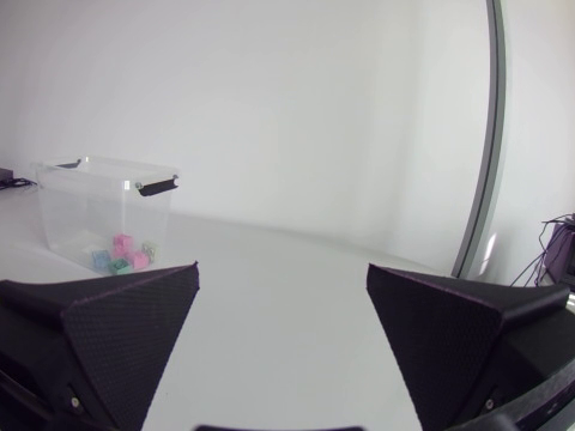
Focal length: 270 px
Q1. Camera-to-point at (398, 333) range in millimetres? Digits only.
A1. 87

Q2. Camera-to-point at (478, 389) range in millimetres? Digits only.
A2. 43

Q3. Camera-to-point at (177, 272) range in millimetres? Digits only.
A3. 93

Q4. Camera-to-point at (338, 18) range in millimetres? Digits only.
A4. 657

